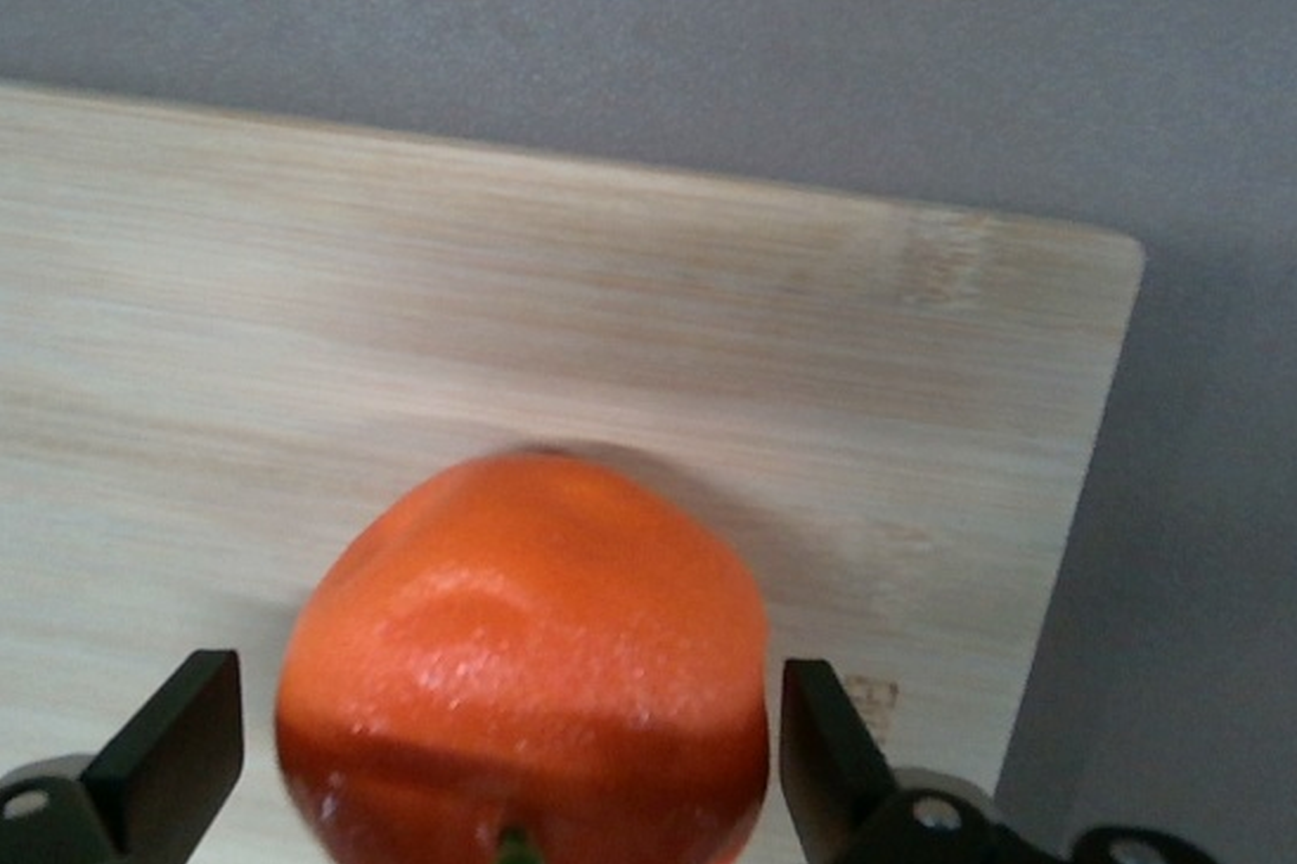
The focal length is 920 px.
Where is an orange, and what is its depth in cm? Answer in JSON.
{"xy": [524, 718], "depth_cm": 12.0}
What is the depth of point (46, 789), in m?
0.110
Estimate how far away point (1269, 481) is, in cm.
16.6
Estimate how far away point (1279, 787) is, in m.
0.179
